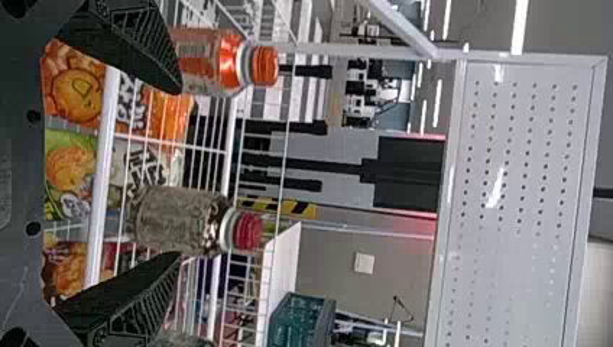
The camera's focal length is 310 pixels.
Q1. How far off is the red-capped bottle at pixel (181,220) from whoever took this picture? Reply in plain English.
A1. Roughly 0.293 m.

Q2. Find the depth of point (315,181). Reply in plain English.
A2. Roughly 1.711 m from the viewpoint.

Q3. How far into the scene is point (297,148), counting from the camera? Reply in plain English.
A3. It's 2.276 m away.

